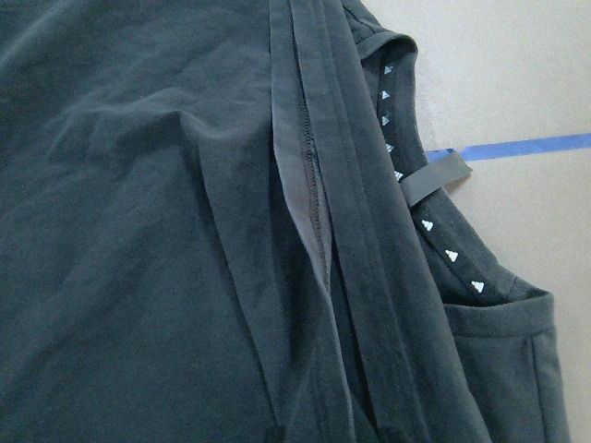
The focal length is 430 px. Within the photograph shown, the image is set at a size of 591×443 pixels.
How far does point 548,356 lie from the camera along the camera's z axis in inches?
7.85

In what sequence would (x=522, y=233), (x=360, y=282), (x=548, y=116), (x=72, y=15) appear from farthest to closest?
1. (x=72, y=15)
2. (x=548, y=116)
3. (x=522, y=233)
4. (x=360, y=282)

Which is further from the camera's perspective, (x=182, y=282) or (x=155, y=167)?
(x=155, y=167)

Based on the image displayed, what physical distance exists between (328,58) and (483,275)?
0.527ft

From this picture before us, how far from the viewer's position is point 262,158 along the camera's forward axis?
0.807 ft

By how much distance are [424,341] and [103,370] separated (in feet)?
0.51

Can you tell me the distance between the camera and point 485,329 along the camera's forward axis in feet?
0.67

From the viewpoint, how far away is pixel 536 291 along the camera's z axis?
8.35 inches

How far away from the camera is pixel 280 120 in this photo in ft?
0.83

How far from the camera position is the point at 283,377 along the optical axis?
7.88 inches

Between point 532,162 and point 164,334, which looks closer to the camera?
point 164,334

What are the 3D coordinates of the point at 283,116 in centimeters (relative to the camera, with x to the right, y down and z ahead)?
(-0.8, -6.2, 25.6)

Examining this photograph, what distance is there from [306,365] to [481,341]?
0.275ft

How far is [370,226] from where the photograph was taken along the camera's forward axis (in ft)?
0.74

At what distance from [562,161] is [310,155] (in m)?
0.15

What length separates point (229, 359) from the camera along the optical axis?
207 millimetres

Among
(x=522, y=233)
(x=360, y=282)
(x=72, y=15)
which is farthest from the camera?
(x=72, y=15)

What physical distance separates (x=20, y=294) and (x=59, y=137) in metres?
0.10

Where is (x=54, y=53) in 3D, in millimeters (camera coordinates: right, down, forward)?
(-163, -112, 286)

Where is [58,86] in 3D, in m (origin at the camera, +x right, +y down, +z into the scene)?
(-0.156, -0.088, 0.280)

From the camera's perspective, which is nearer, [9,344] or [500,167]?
[9,344]

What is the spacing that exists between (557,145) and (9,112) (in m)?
0.34

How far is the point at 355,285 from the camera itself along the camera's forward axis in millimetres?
215
